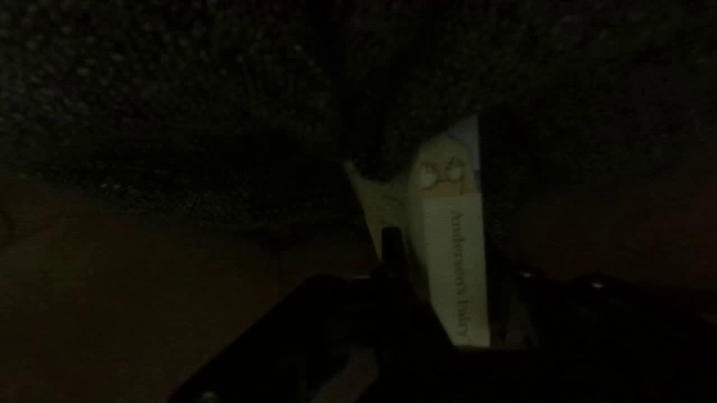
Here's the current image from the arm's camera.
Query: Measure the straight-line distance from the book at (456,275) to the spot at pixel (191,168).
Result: 0.119 m or so.
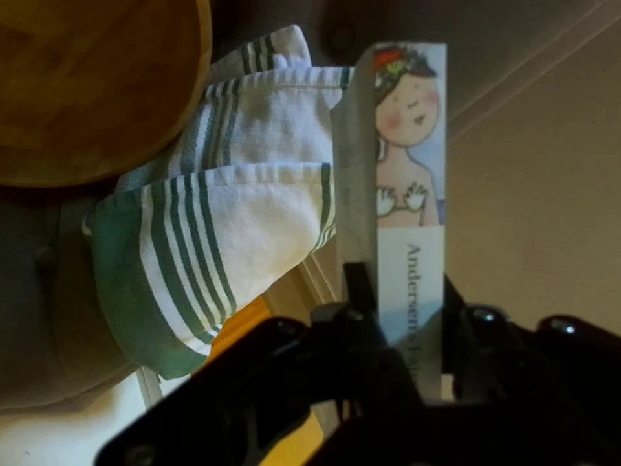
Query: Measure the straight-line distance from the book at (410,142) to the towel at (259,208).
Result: 0.234 m or so.
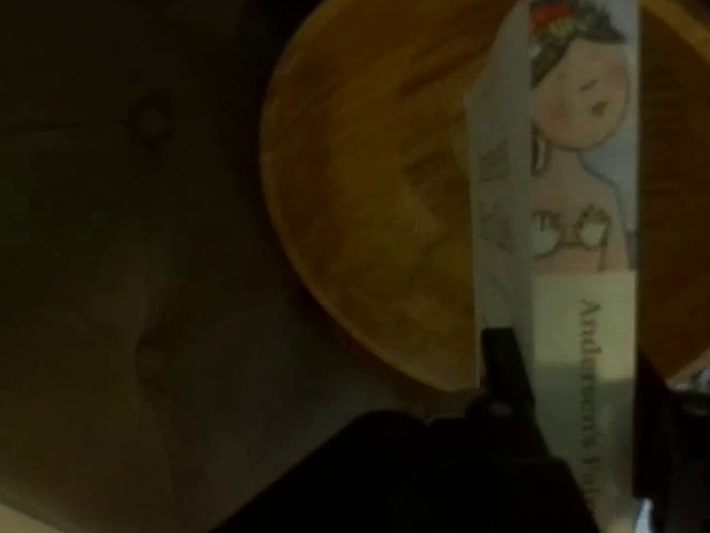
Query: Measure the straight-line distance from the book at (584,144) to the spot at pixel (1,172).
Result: 0.322 m or so.
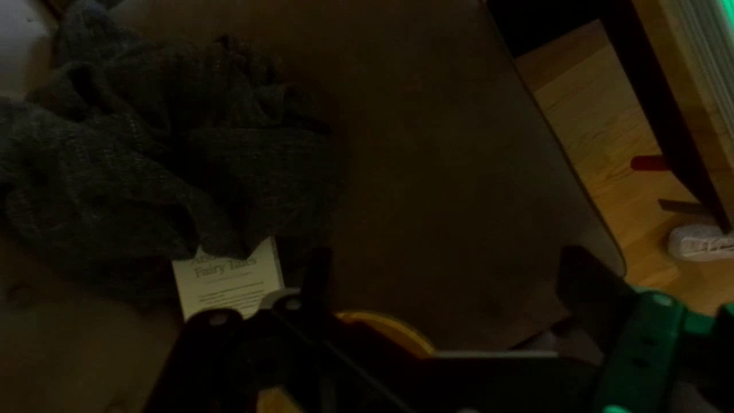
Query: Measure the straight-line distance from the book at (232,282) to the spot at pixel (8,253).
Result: 0.236 m or so.
